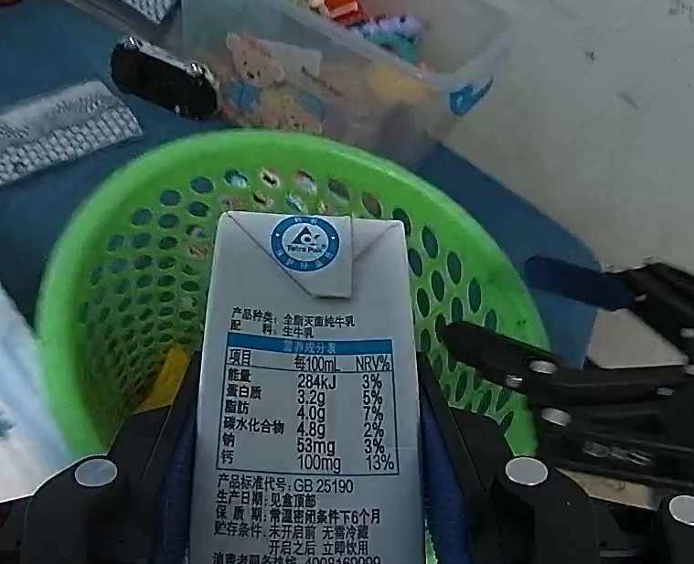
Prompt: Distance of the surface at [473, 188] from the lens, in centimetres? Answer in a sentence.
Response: From the lens, the surface at [473, 188] is about 87.3 centimetres away.

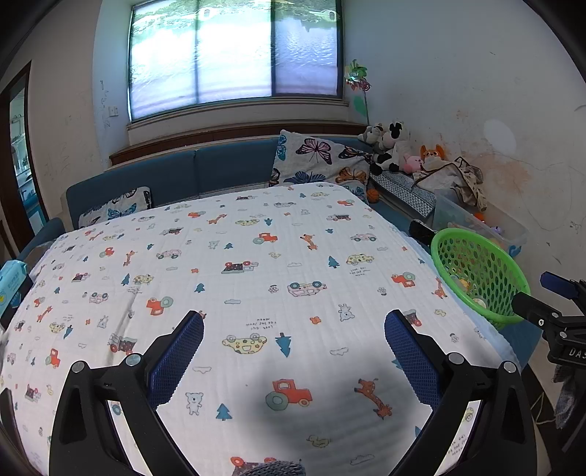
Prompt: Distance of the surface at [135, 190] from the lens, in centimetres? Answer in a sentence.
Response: From the lens, the surface at [135, 190] is about 108.4 centimetres away.

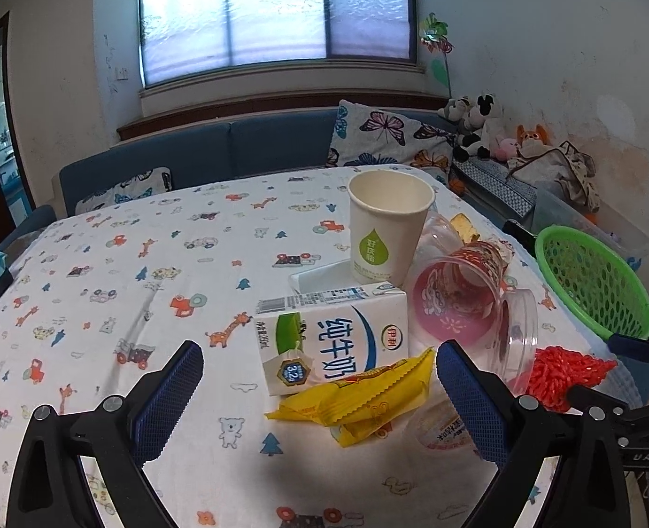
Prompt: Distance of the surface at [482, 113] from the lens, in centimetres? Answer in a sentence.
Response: From the lens, the surface at [482, 113] is about 109.4 centimetres away.

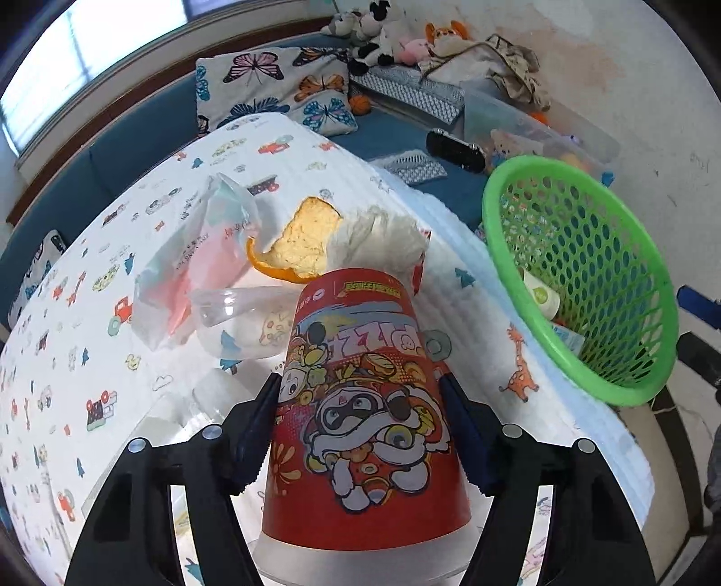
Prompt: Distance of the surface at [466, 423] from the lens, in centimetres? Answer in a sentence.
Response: From the lens, the surface at [466, 423] is about 7.9 centimetres away.

